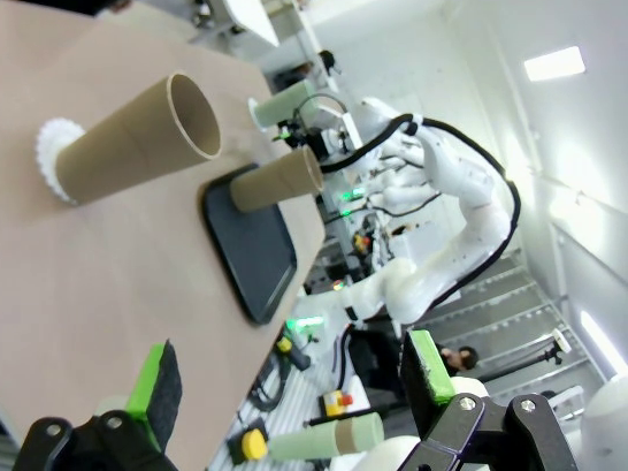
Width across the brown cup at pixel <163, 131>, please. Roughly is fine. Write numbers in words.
three inches

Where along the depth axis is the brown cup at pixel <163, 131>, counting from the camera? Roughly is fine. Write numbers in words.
thirteen inches

